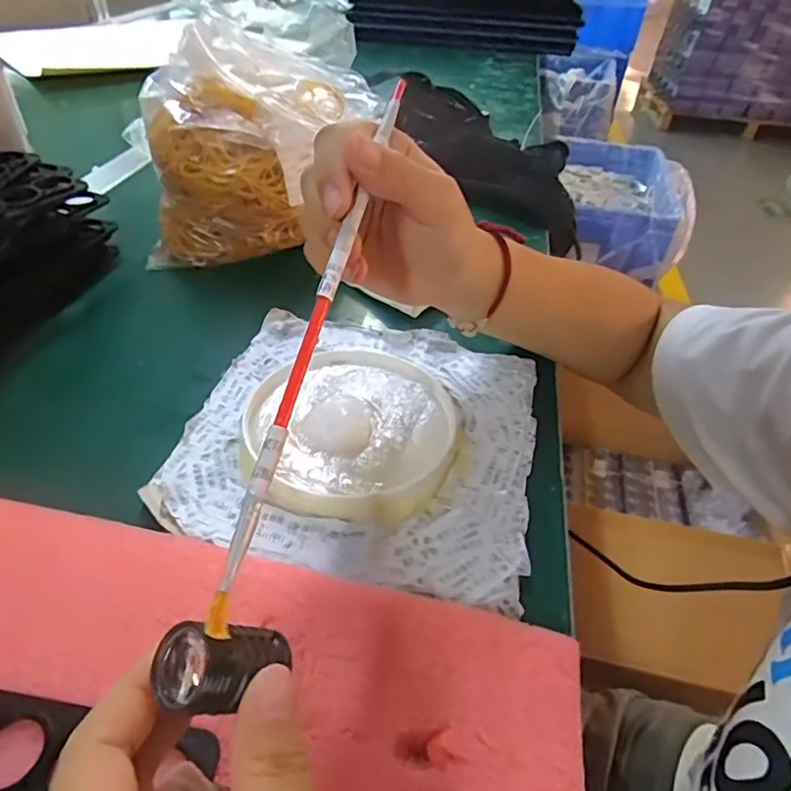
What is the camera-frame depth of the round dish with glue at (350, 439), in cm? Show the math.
Edge pixels: (241, 437), (461, 437)
Real span across the line of sight: about 12.9 cm
Span in pixels = 461 - 241 = 220 px
Focal length: about 560 px
Distance = focal length * real span / span in pixels = 560 * 12.9 / 220 = 32.8 cm
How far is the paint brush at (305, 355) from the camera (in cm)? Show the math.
Edge pixels: (400, 78), (217, 640)
Real span across the line of sight: about 22.1 cm
Span in pixels = sqrt((400 - 217)^2 + (640 - 78)^2) = 591 px
Distance = focal length * real span / span in pixels = 560 * 22.1 / 591 = 20.9 cm
